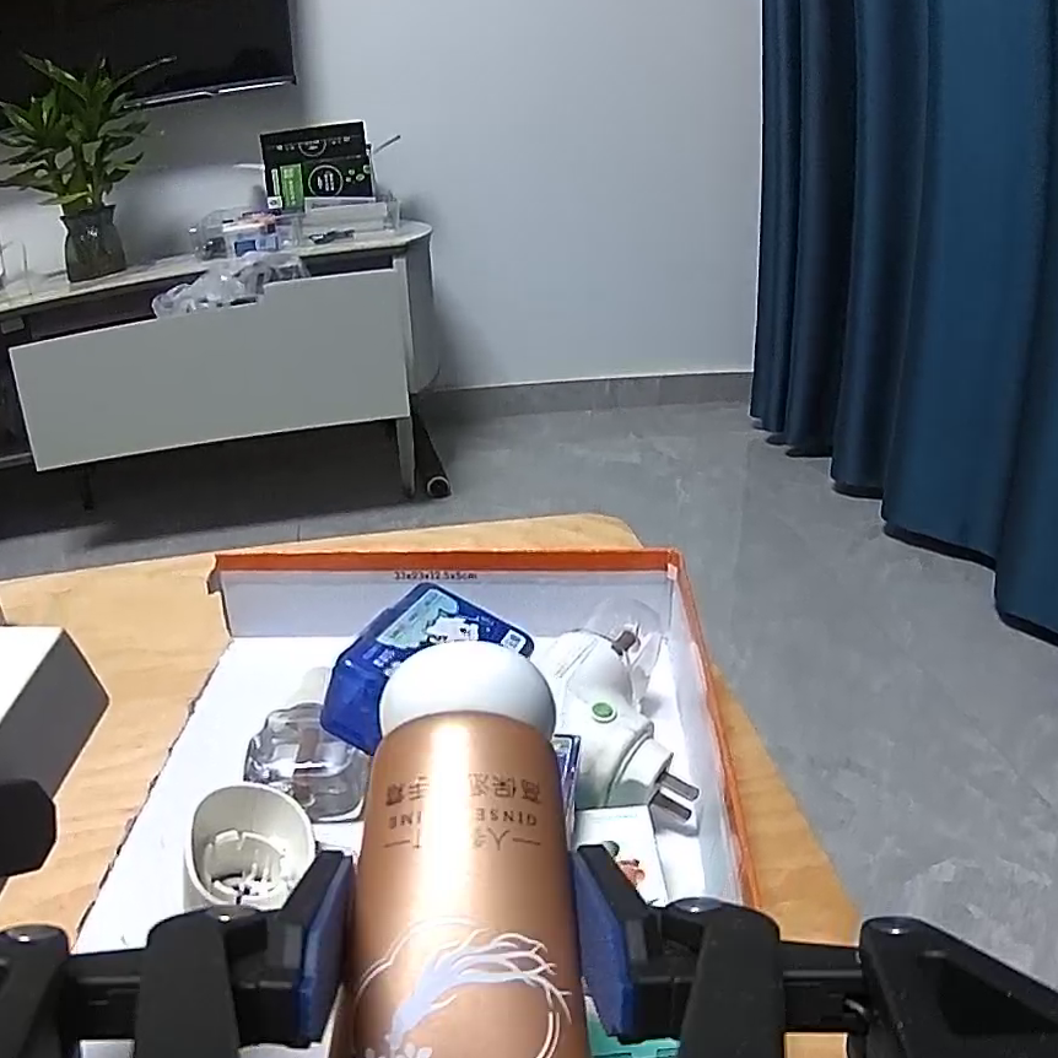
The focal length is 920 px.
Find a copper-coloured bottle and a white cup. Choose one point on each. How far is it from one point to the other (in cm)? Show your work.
Copper-coloured bottle: at (462, 895), depth: about 12.2 cm
White cup: at (253, 845), depth: about 28.7 cm
Gap across the image: about 7.3 cm
Depth gap = 28.7 - 12.2 = 16.5 cm
Straight-line distance = sqrt(gap across the image^2 + depth gap^2) = sqrt(7.3^2 + 16.5^2) = 18.0 cm
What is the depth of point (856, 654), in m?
1.119
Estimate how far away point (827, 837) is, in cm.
85.3
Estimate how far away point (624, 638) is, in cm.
39.1
